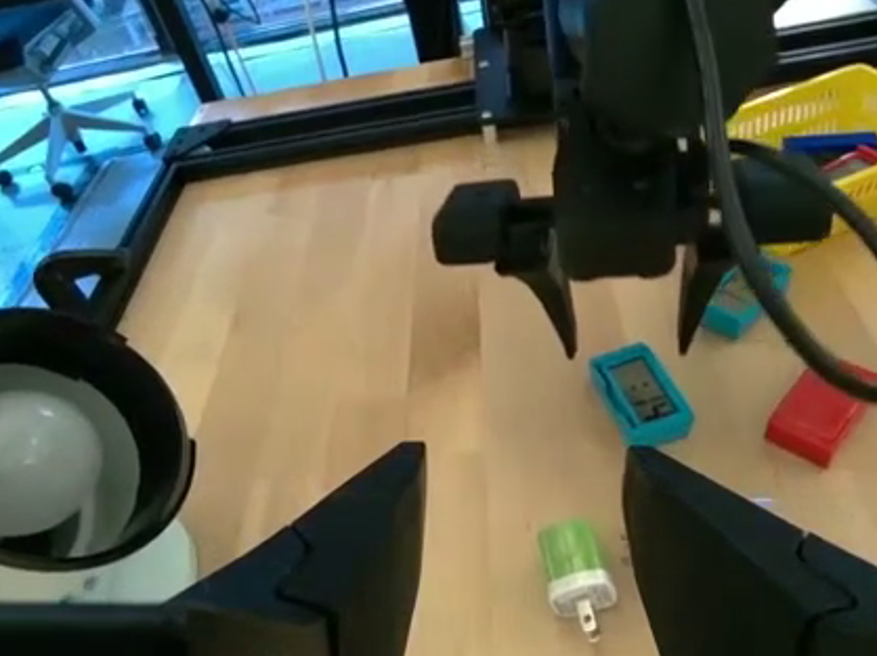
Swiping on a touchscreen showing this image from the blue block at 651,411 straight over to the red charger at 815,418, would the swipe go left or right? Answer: Right
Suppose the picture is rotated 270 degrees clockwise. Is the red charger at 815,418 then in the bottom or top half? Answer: Top
